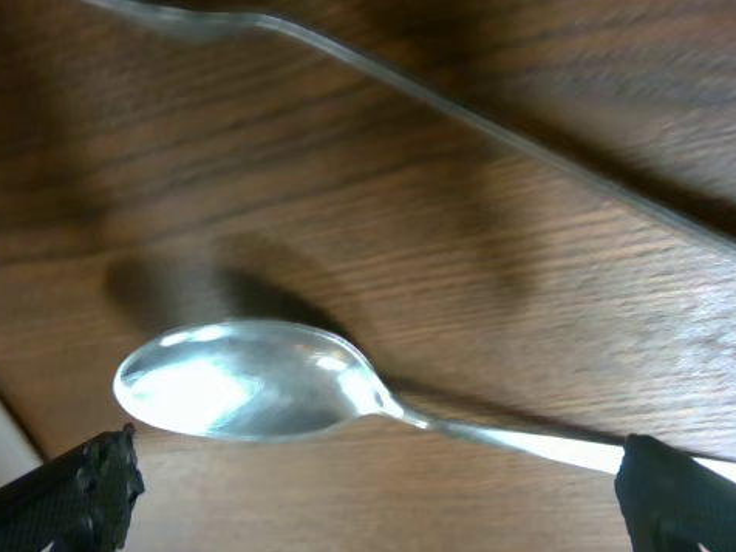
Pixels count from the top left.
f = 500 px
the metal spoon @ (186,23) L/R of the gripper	left
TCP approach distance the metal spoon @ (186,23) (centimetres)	4.7
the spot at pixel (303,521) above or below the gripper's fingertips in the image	below
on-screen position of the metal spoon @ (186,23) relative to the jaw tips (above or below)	above
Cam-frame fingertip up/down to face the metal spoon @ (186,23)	up
